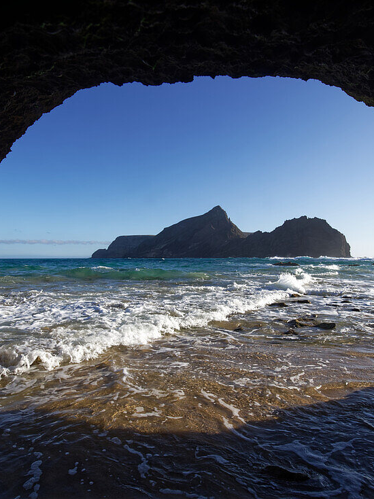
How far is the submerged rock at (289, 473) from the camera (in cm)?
246.3
